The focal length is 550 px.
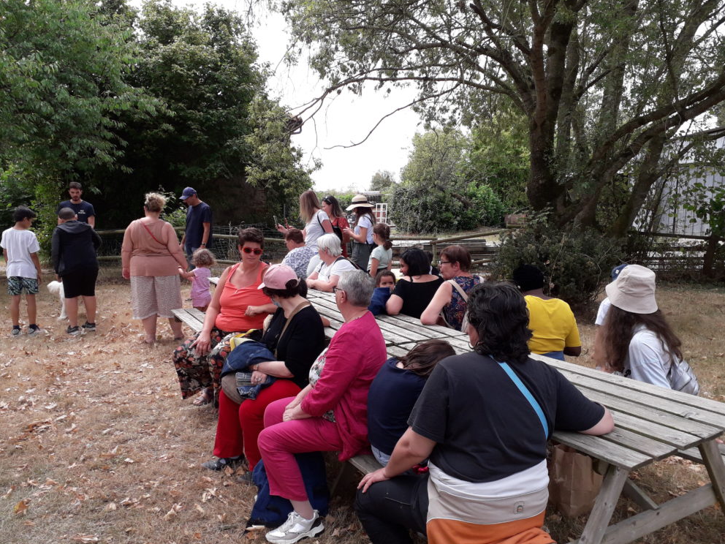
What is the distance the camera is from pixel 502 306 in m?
2.08

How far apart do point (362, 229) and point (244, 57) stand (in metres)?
11.8

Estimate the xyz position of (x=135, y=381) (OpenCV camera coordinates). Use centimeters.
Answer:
(-231, 111, 556)

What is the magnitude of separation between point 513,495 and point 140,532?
2148 mm

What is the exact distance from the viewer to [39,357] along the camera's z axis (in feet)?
20.7

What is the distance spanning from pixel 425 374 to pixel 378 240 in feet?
13.4

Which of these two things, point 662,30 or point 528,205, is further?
point 528,205

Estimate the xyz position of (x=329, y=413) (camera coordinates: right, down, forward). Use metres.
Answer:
(-0.18, 0.75, 2.89)

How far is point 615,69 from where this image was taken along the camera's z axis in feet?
29.9

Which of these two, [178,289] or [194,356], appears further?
[178,289]

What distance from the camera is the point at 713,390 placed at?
5.00m

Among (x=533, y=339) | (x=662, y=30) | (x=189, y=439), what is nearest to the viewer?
(x=533, y=339)

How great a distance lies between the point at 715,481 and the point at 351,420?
1.68m

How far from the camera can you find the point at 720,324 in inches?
299

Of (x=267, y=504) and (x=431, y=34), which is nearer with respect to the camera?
(x=267, y=504)

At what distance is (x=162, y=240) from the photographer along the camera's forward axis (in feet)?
21.3

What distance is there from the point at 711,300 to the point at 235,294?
8.62 metres

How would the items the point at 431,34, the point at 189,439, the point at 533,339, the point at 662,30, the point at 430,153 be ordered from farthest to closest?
the point at 430,153, the point at 431,34, the point at 662,30, the point at 189,439, the point at 533,339

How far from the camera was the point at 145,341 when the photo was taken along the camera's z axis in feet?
22.7

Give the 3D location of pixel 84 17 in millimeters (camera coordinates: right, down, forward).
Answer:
(-5489, -5011, 10840)

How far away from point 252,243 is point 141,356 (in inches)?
114

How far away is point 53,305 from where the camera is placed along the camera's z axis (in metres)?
9.16

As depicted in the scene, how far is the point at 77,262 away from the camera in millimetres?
7125
